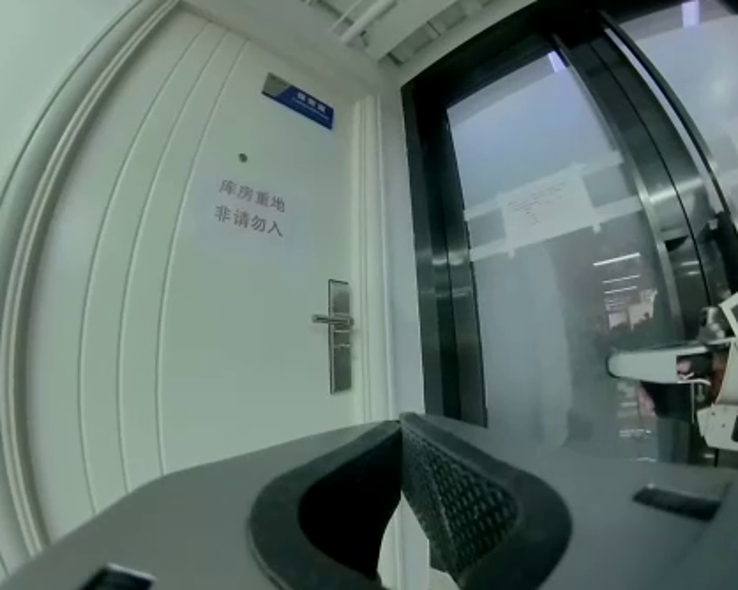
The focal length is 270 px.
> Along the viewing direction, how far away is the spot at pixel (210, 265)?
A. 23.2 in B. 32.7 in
A
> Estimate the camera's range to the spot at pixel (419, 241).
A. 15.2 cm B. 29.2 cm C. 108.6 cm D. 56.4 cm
C
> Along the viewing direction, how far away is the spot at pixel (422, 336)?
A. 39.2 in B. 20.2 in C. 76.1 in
A
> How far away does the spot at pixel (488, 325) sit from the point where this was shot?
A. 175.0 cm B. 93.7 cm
B
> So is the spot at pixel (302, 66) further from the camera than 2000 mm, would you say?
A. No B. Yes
A
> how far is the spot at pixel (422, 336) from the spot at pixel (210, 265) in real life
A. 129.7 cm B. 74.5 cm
B
